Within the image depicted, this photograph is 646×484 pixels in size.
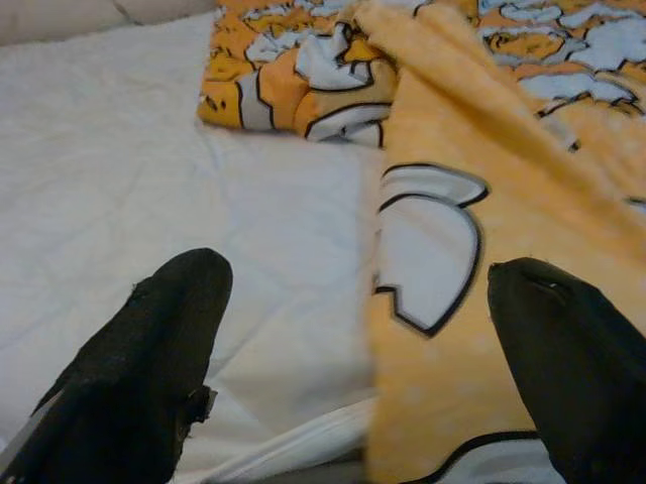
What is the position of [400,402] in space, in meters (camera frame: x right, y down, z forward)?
(0.044, 0.101, 0.260)

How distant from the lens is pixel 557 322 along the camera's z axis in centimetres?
7.5

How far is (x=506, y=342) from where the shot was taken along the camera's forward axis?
93 mm

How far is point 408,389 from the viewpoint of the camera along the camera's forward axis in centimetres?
26.0

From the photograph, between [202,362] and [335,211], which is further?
[335,211]

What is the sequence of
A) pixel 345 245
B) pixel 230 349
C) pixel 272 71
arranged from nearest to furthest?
pixel 230 349, pixel 345 245, pixel 272 71

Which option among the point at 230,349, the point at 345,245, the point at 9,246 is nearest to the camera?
the point at 230,349

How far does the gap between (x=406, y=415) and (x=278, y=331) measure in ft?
0.346

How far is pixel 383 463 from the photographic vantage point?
0.264 metres

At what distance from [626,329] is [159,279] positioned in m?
0.083

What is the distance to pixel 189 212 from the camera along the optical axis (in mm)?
412

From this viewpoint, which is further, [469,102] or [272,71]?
[272,71]

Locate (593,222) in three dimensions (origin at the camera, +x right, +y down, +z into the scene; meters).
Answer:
(0.182, -0.015, 0.286)

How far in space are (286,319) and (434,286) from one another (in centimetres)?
11.0

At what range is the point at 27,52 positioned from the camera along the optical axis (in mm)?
984

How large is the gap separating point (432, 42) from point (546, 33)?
38.5 cm

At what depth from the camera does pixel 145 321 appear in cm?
6.7

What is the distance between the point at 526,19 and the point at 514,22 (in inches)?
1.10

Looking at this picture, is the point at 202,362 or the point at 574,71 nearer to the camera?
the point at 202,362

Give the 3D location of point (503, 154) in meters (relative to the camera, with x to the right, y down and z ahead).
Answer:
(0.141, -0.073, 0.337)

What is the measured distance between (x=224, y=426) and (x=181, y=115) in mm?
464

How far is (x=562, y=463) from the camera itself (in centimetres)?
7.2

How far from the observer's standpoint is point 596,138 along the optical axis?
0.340m
